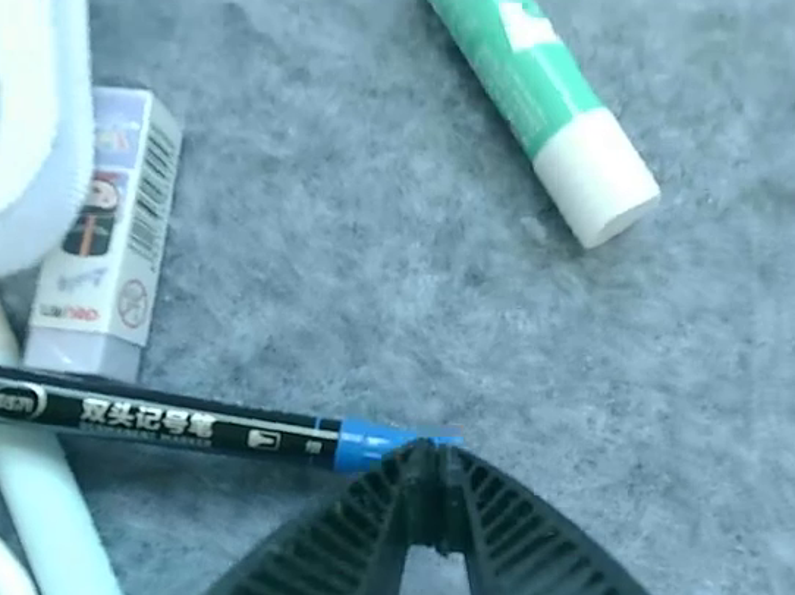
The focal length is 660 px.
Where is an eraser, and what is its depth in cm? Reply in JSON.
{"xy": [104, 229], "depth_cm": 13.3}
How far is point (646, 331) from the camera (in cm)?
15.1
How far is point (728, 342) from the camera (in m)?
0.151
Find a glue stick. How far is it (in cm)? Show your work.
Pixel: (537, 90)
Edges: (503, 116), (579, 68)
Size in the image = sqrt((579 - 503)^2 + (116 - 68)^2) = 90 px
Actual size ≈ 1.9 cm
Distance from the camera = focal length * actual size / size in the image = 660 * 1.9 / 90 = 13.9 cm
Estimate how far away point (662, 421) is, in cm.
14.7
